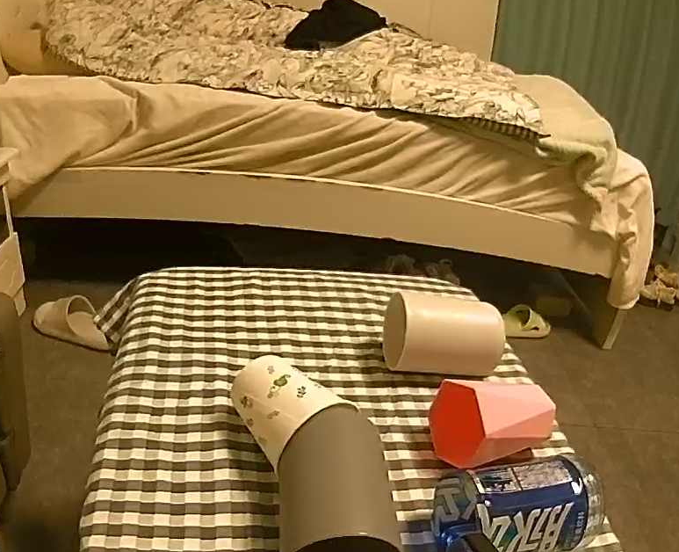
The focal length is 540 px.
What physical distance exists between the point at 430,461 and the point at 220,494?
6.51 inches

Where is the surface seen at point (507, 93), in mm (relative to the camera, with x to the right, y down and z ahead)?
(463, -497, 1357)

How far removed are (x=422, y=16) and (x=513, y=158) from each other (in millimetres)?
1567

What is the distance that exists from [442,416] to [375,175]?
1020 millimetres

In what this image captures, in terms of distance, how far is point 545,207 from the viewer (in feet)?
4.675

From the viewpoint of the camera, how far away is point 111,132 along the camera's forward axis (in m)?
1.239

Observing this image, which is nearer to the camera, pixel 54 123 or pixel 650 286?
pixel 54 123

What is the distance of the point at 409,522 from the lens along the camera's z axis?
345mm

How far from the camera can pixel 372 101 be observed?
1.310 meters

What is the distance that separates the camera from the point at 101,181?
126.5 centimetres

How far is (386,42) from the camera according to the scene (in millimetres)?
1765

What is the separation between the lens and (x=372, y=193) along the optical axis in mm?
1365

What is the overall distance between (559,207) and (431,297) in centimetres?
110.3

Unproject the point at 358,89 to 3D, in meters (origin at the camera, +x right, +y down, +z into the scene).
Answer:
(0.065, -0.473, 1.320)

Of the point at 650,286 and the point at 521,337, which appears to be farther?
the point at 650,286

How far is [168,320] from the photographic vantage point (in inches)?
19.56

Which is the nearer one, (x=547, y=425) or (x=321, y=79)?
(x=547, y=425)
